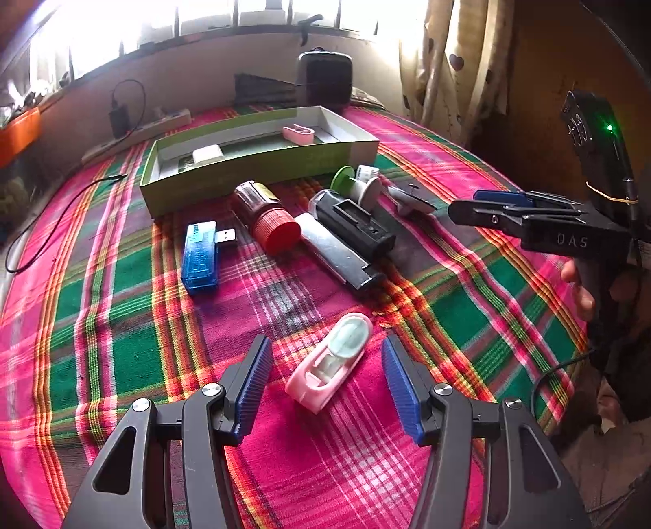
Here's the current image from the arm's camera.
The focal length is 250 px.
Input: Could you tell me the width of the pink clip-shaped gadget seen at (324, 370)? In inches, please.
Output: 0.8 inches
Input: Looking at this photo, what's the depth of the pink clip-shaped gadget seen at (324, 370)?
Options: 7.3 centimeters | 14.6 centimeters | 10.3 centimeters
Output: 10.3 centimeters
